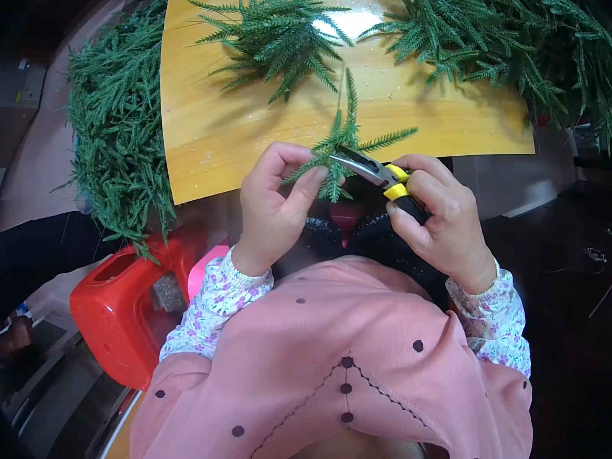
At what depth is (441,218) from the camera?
171 millimetres

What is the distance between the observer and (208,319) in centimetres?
24.6

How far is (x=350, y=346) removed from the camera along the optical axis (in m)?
0.179

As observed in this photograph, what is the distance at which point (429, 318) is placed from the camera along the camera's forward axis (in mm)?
199

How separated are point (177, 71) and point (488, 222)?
1.036 metres

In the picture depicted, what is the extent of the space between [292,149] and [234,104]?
137 mm

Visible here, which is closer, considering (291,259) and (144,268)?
(291,259)

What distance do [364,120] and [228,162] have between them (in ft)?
0.569

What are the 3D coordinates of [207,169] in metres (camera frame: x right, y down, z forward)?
(-0.126, -0.077, 0.275)

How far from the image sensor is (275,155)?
184 millimetres

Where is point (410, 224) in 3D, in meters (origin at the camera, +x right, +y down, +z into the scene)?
(0.093, -0.004, 0.198)

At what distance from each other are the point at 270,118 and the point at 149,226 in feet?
2.850

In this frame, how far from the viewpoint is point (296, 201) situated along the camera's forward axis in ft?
0.648

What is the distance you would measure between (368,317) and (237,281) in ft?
0.436

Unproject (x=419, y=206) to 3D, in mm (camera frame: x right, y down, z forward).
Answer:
(103, -22, 198)

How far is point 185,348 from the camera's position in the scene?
24.0cm

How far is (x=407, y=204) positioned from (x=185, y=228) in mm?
751

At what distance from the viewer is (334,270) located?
0.311 metres

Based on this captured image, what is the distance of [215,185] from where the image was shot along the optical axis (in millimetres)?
281
